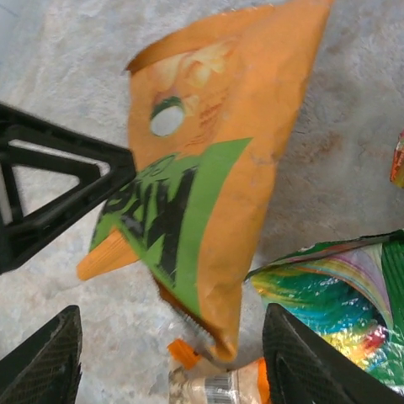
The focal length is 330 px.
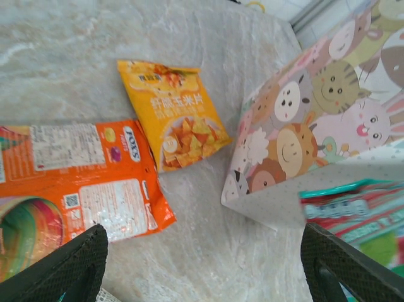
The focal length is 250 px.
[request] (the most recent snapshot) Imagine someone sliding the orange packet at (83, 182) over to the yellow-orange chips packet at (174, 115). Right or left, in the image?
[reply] right
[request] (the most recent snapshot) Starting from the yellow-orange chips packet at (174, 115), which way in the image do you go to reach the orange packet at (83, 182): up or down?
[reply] down
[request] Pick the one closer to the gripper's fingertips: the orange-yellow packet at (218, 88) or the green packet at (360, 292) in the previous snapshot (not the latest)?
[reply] green packet
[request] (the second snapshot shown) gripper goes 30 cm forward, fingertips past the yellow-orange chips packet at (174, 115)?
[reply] Yep.
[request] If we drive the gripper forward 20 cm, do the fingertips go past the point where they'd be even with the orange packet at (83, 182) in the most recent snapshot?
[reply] Yep.
